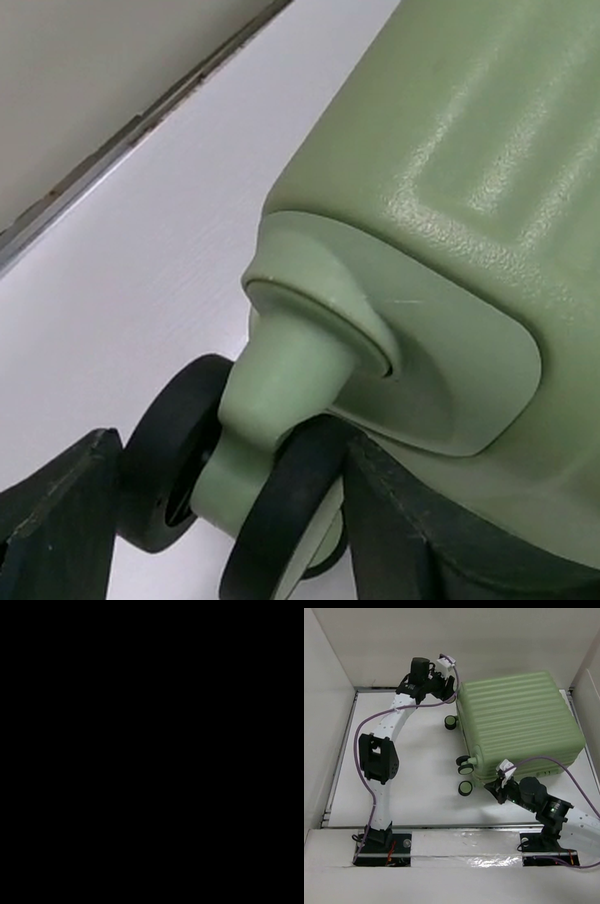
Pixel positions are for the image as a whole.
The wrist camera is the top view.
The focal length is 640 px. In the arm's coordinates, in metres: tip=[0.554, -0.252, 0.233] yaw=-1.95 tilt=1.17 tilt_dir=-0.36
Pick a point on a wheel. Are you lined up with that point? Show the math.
Wheel: at (278, 523)
Going straight down, the gripper lands at: (233, 447)
Error right in the picture ≈ 0.011 m
Error up in the picture ≈ -0.018 m
Picture right, in the arm's axes = (cos(yaw), sin(yaw)) = (cos(-1.95), sin(-1.95)) = (-0.370, -0.929)
Picture up, in the arm's axes = (-sin(yaw), cos(yaw)) = (0.929, -0.370)
Move = error right · picture right + error up · picture up = 0.011 · (-0.370, -0.929) + (-0.018) · (0.929, -0.370) = (-0.021, -0.004) m
New position = tip + move = (0.554, -0.252) + (-0.021, -0.004) = (0.533, -0.256) m
Length of the move = √((-0.021)² + (-0.004)²) = 0.021 m
Lined up (within 0.02 m)? 0.021 ≥ 0.02, so no
